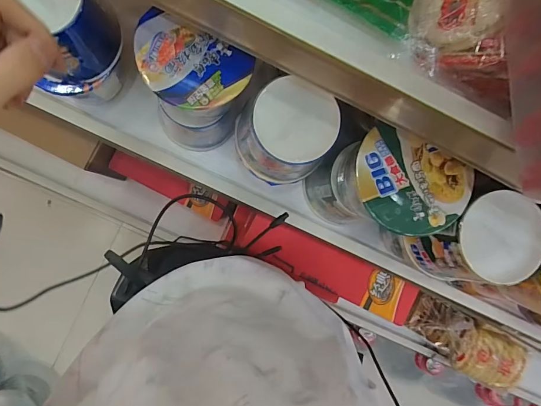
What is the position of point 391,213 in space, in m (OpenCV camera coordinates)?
(0.142, 0.012, 0.433)

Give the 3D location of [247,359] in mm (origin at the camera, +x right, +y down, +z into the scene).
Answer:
(-20, 135, 313)

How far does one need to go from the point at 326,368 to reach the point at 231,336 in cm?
9.1

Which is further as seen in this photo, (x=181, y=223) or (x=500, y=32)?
(x=181, y=223)

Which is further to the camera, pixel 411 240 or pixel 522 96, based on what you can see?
pixel 411 240

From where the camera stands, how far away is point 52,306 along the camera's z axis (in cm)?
138.2

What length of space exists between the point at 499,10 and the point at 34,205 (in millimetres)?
1595

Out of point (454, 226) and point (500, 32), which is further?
point (454, 226)

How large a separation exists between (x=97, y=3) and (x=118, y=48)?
6.4cm

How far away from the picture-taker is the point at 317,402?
276 mm

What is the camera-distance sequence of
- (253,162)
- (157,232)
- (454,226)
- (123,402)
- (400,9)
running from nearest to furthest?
(123,402)
(400,9)
(454,226)
(253,162)
(157,232)

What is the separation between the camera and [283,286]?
0.448 metres

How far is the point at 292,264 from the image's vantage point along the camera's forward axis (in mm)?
665

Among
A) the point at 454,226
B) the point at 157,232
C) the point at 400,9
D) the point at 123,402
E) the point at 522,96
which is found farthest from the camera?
the point at 157,232

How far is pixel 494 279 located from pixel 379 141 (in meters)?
0.218

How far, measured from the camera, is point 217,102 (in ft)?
1.346

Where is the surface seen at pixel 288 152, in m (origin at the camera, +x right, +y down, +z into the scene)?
(0.021, -0.060, 0.431)

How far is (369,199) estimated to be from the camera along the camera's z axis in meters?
0.429

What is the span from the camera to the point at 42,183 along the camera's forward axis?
3.098 feet

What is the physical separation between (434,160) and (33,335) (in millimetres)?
1524

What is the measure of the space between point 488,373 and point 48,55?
1178 mm

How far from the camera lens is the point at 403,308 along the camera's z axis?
69.5 cm

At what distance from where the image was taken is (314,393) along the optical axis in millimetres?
288
